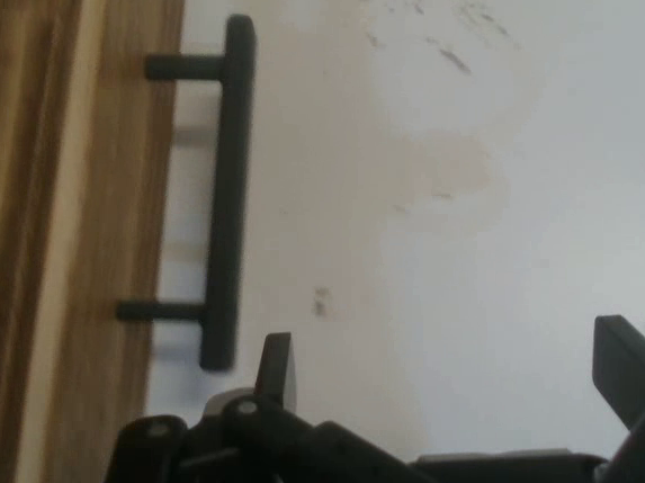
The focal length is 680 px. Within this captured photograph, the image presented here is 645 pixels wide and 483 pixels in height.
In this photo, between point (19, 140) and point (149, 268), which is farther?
point (149, 268)

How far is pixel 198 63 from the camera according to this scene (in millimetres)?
347

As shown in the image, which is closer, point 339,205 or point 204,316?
point 204,316

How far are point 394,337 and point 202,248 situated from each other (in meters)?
0.120

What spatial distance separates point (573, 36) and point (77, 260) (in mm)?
308

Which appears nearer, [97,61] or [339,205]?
[97,61]

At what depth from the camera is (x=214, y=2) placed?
0.429 m

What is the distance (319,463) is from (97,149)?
0.737ft

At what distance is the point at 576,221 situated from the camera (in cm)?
37.8

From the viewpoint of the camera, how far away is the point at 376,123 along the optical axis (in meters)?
0.402

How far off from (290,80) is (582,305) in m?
0.211

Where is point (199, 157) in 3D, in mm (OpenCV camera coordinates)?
(-73, -51, 405)

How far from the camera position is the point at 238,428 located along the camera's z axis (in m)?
0.121

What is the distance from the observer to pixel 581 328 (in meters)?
0.364

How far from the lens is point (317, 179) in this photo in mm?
396

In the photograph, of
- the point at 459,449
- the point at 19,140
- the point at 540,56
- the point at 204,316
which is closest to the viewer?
the point at 19,140

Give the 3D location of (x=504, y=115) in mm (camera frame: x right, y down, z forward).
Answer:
(106, -73, 397)

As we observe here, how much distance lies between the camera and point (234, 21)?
348 millimetres

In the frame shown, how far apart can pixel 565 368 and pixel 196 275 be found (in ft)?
0.673

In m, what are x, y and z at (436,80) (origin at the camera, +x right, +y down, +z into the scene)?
(0.068, -0.096, 0.406)

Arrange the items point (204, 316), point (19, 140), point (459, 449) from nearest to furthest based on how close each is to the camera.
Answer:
point (19, 140), point (204, 316), point (459, 449)

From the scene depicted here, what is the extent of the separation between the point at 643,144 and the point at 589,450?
6.72 inches

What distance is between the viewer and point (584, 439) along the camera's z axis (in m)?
0.349
